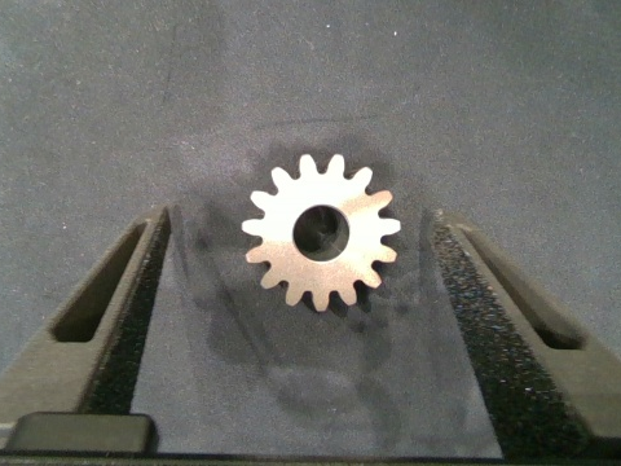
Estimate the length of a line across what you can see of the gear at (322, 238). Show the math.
Physical size ≈ 3.7 cm
Edge pixels: (303, 155), (334, 290)
Size in pixels = √((334 − 303)² + (290 − 155)²) = 139 px
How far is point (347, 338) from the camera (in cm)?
14.1
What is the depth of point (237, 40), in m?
0.13
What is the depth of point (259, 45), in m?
0.13
